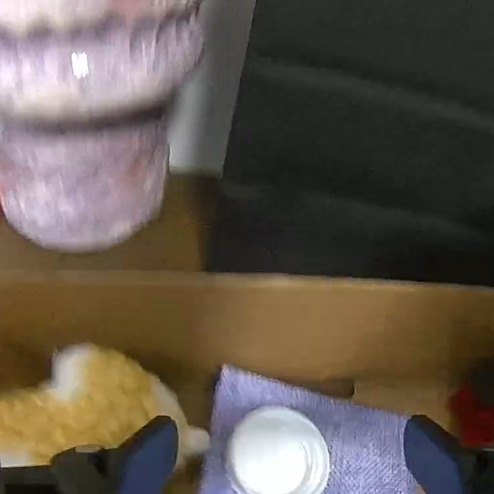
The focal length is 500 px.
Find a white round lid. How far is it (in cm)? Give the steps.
Location: (279, 458)
Edges: (226, 458), (330, 458)
Span in the image = 330 − 226 = 104 px
True span ≈ 4.1 cm
Depth = focal length × true span / span in the image = 500 × 4.1 / 104 = 19.7 cm
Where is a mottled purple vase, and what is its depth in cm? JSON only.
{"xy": [75, 57], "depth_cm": 16.6}
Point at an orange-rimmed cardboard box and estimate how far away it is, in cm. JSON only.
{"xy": [232, 315], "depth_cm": 18.8}
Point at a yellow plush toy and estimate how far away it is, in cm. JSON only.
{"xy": [48, 415], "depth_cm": 14.3}
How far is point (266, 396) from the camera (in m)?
0.205
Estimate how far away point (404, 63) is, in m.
0.187
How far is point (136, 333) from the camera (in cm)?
18.6
